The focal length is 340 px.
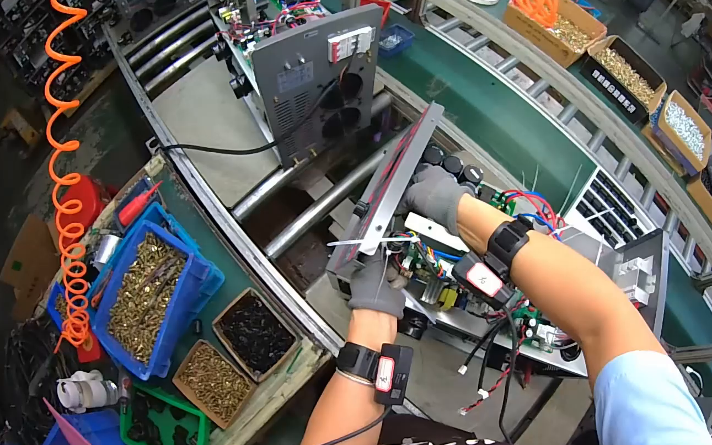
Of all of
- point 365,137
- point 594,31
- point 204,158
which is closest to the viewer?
point 594,31

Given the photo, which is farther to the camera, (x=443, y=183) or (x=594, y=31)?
(x=594, y=31)

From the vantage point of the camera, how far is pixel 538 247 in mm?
306

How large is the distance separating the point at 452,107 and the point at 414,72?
0.19 metres

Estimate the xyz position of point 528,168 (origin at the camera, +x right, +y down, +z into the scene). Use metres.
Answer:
(0.534, -0.178, 0.957)

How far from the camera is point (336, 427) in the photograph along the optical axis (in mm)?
330

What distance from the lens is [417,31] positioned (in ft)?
3.71

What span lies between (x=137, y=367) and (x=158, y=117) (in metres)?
0.80

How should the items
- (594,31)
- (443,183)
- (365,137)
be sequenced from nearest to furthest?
(443,183) < (594,31) < (365,137)

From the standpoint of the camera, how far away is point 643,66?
0.54 m

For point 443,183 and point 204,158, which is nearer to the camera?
point 443,183

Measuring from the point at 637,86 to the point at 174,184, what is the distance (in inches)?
47.62

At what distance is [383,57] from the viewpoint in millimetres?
1105

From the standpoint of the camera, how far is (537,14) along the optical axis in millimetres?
520

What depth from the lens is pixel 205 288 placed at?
718 millimetres

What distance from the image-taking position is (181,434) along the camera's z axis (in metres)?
0.64

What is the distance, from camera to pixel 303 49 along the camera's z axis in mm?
571

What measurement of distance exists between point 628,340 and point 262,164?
2.949 ft

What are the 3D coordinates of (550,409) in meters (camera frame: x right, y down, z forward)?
(0.474, 0.470, 0.650)

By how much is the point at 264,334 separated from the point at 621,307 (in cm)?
68.8

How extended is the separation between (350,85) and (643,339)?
2.410ft

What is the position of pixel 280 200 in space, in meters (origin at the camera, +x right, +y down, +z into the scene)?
(-0.345, -0.101, 1.526)
